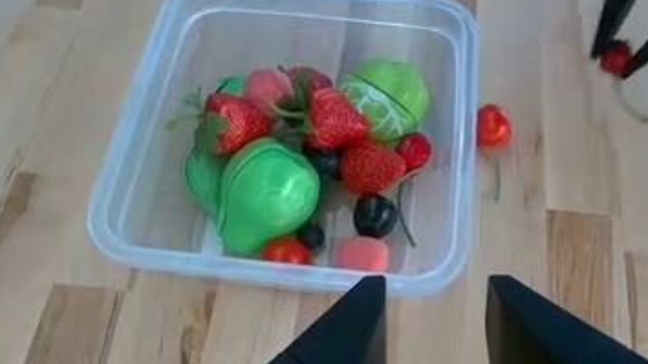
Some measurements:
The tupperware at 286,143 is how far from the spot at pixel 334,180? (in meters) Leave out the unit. 0.036
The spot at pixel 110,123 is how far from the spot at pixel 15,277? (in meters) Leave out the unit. 0.106
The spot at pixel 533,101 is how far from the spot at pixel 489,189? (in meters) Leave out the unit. 0.073
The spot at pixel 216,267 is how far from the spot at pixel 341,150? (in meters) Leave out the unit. 0.099
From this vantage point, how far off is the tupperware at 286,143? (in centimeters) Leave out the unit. 33.6
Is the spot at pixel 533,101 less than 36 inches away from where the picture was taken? yes
